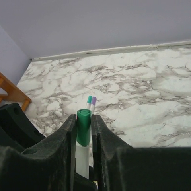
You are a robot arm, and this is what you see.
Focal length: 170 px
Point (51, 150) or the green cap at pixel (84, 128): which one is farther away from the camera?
green cap at pixel (84, 128)
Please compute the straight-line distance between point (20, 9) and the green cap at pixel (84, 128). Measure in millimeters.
701
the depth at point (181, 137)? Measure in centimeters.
41.3
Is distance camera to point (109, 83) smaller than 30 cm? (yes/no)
No.
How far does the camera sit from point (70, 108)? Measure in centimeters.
59.2
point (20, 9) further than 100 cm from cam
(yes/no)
No.
